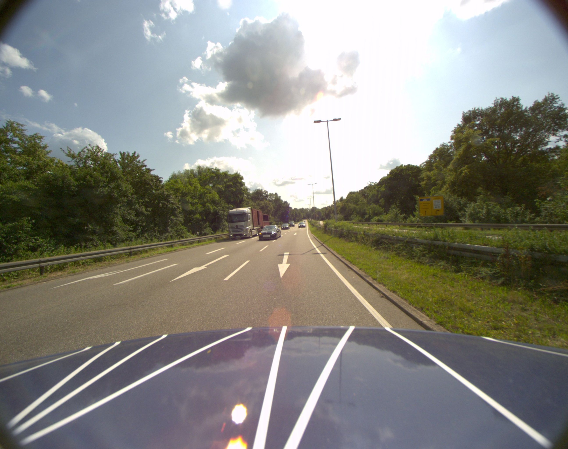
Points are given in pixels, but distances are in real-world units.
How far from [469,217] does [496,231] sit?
4.60 meters

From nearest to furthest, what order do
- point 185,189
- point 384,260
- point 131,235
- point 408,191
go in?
point 384,260 < point 131,235 < point 185,189 < point 408,191

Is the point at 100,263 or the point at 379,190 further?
the point at 379,190

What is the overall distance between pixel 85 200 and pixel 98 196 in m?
0.81

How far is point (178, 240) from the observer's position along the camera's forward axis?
59.6 ft

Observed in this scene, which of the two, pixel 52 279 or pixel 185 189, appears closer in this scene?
pixel 52 279

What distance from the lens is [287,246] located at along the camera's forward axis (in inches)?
561

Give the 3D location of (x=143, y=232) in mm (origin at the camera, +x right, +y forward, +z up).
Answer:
(-12071, 16984, -513)

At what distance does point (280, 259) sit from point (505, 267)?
7.06 m

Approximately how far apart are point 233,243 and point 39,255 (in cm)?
1243

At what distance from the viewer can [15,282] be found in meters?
7.20

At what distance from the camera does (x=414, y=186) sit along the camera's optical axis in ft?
183

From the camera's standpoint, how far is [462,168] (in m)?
25.8

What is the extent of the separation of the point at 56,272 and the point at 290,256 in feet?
33.5

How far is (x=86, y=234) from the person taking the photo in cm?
1225

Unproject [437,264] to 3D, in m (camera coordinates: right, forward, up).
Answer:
(4.10, 5.36, -1.02)

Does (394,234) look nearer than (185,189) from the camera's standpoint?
Yes

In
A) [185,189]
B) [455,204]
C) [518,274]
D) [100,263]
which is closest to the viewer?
[518,274]

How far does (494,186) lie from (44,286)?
45.6m

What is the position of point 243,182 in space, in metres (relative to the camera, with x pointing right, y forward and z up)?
(-9.17, 43.50, 9.67)

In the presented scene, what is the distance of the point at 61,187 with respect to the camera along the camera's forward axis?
422 inches

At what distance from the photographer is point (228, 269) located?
25.2 feet

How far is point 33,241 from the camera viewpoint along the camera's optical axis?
9801mm
